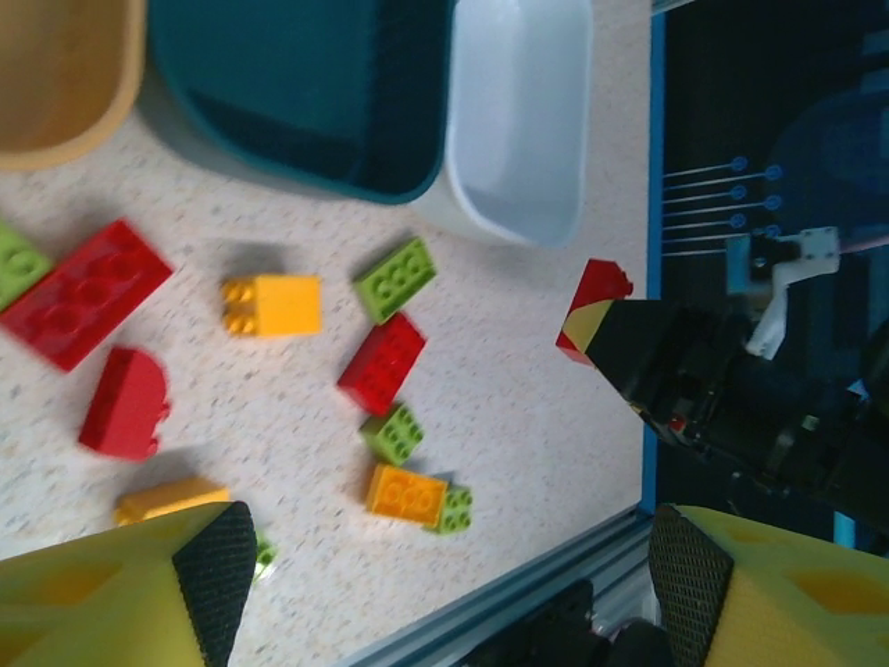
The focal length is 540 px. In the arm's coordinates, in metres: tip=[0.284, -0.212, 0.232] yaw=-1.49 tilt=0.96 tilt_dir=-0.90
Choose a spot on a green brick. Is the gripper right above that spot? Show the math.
Green brick: at (399, 277)
Spot straight below the gripper: (86, 413)
Error right in the image ≈ 0.187 m
Error up in the image ≈ 0.073 m
Image right, in the arm's axes = (cos(yaw), sin(yaw)) = (cos(-1.49), sin(-1.49)) = (0.081, -0.997)
Image up, in the arm's axes = (-sin(yaw), cos(yaw)) = (0.997, 0.081)
Move = error right × image right + error up × image up = 0.187 × (0.081, -0.997) + 0.073 × (0.997, 0.081) = (0.088, -0.181) m
Goal = tip + move = (0.284, -0.212) + (0.088, -0.181) = (0.372, -0.393) m
Length of the move = √(0.088² + (-0.181)²) = 0.201 m
Lined up (within 0.02 m)? 0.201 ≥ 0.02, so no
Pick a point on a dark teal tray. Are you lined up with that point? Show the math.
Dark teal tray: at (322, 93)
Spot straight below the gripper: (86, 413)
Error right in the image ≈ 0.126 m
Error up in the image ≈ 0.180 m
Image right, in the arm's axes = (cos(yaw), sin(yaw)) = (cos(-1.49), sin(-1.49)) = (0.081, -0.997)
Image up, in the arm's axes = (-sin(yaw), cos(yaw)) = (0.997, 0.081)
Move = error right × image right + error up × image up = 0.126 × (0.081, -0.997) + 0.180 × (0.997, 0.081) = (0.190, -0.111) m
Goal = tip + move = (0.284, -0.212) + (0.190, -0.111) = (0.474, -0.323) m
Length of the move = √(0.190² + (-0.111)²) = 0.220 m
Lined up (within 0.02 m)? 0.220 ≥ 0.02, so no
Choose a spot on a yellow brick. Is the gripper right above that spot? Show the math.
Yellow brick: at (264, 305)
Spot straight below the gripper: (86, 413)
Error right in the image ≈ 0.073 m
Error up in the image ≈ 0.049 m
Image right, in the arm's axes = (cos(yaw), sin(yaw)) = (cos(-1.49), sin(-1.49)) = (0.081, -0.997)
Image up, in the arm's axes = (-sin(yaw), cos(yaw)) = (0.997, 0.081)
Move = error right × image right + error up × image up = 0.073 × (0.081, -0.997) + 0.049 × (0.997, 0.081) = (0.055, -0.069) m
Goal = tip + move = (0.284, -0.212) + (0.055, -0.069) = (0.339, -0.281) m
Length of the move = √(0.055² + (-0.069)²) = 0.088 m
Lined up (within 0.02 m)? 0.088 ≥ 0.02, so no
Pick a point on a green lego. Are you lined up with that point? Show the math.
Green lego: at (454, 520)
Spot straight below the gripper: (86, 413)
Error right in the image ≈ 0.231 m
Error up in the image ≈ -0.102 m
Image right, in the arm's axes = (cos(yaw), sin(yaw)) = (cos(-1.49), sin(-1.49)) = (0.081, -0.997)
Image up, in the arm's axes = (-sin(yaw), cos(yaw)) = (0.997, 0.081)
Move = error right × image right + error up × image up = 0.231 × (0.081, -0.997) + (-0.102) × (0.997, 0.081) = (-0.083, -0.239) m
Goal = tip + move = (0.284, -0.212) + (-0.083, -0.239) = (0.201, -0.451) m
Length of the move = √((-0.083)² + (-0.239)²) = 0.253 m
Lined up (within 0.02 m)? 0.253 ≥ 0.02, so no
